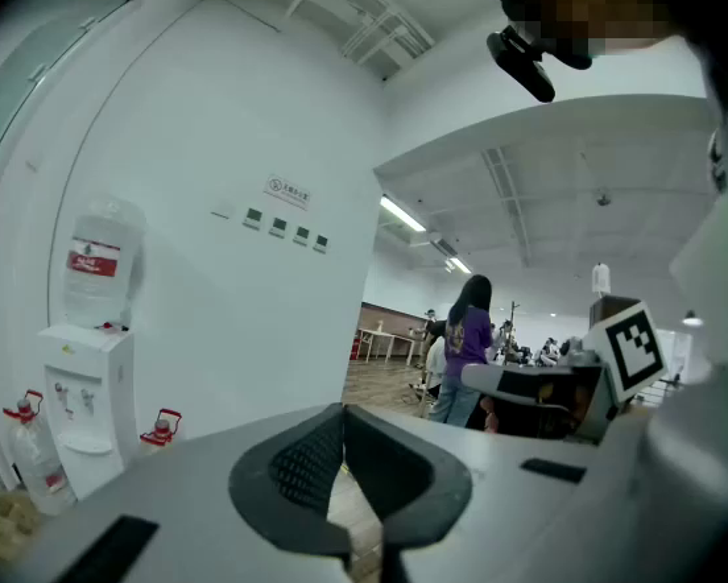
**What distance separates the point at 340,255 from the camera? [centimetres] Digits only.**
126.1

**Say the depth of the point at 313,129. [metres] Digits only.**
1.070

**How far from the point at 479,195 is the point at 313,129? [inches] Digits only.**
152.3

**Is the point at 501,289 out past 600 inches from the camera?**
No.

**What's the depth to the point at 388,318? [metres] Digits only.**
5.708

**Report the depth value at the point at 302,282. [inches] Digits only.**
42.6

